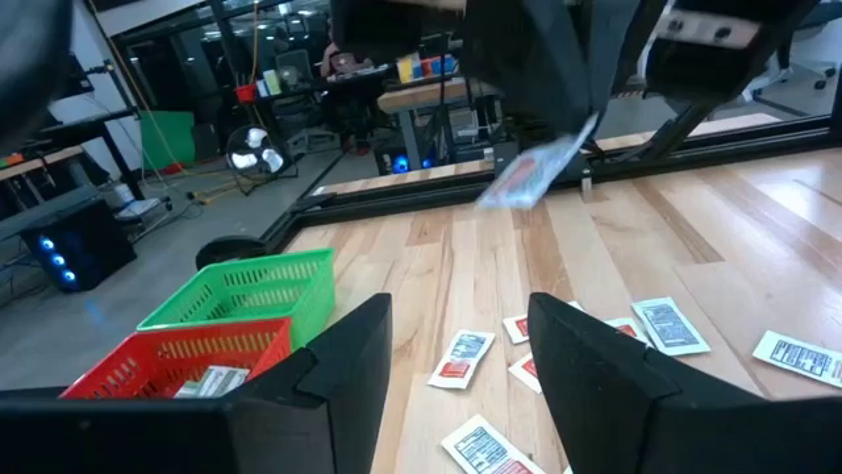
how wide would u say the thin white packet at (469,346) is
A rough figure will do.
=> Looks like 3 cm.
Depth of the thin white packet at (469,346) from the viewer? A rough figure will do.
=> It's about 34 cm away.
